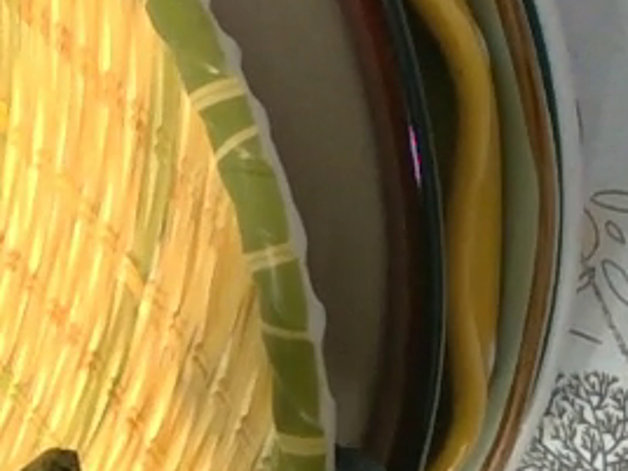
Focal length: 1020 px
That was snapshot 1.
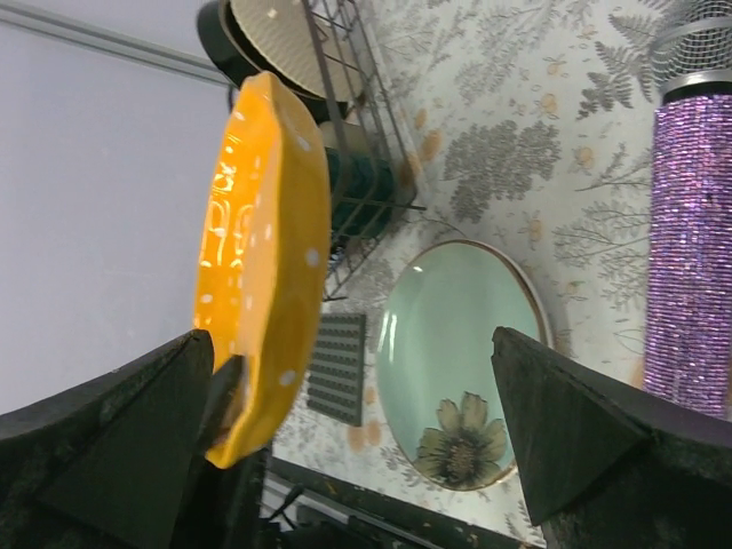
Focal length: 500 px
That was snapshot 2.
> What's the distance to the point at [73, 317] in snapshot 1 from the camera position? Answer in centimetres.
approx. 18.7 cm
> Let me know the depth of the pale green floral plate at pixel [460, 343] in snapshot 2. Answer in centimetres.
approx. 42.8 cm
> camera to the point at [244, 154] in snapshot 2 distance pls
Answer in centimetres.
approx. 28.1 cm
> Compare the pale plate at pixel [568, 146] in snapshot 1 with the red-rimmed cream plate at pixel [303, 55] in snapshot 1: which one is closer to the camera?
the red-rimmed cream plate
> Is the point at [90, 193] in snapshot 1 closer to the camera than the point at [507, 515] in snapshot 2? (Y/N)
Y
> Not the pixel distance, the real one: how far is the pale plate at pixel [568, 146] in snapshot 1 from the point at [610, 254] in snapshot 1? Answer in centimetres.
approx. 3.3 cm
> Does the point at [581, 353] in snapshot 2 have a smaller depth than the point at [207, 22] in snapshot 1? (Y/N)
N
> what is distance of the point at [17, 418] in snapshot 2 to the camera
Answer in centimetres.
approx. 8.3 cm
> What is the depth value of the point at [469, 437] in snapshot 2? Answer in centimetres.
approx. 39.0 cm
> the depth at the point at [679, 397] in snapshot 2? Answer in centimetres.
approx. 24.8 cm
